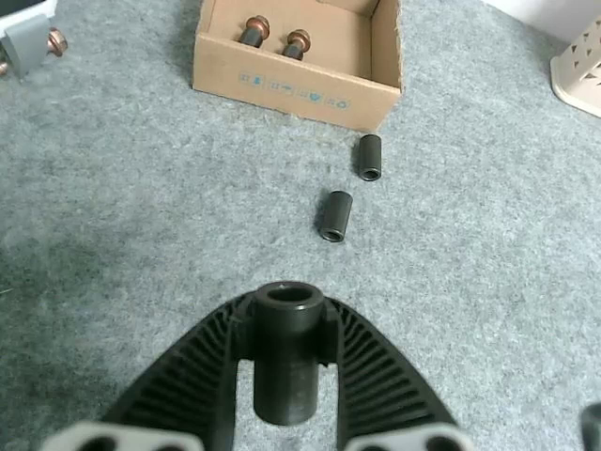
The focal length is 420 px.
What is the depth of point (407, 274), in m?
0.310
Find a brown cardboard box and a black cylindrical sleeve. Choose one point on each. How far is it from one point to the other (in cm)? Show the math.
Brown cardboard box: pixel (292, 86), depth: about 31.3 cm
Black cylindrical sleeve: pixel (286, 377), depth: about 10.8 cm
Offset across the image: about 14.1 cm
Depth offset = 31.3 - 10.8 = 20.5 cm
Total distance = sqrt(offset across the image^2 + depth offset^2) = sqrt(14.1^2 + 20.5^2) = 24.9 cm
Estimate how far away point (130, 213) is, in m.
0.270
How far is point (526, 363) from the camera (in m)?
0.307
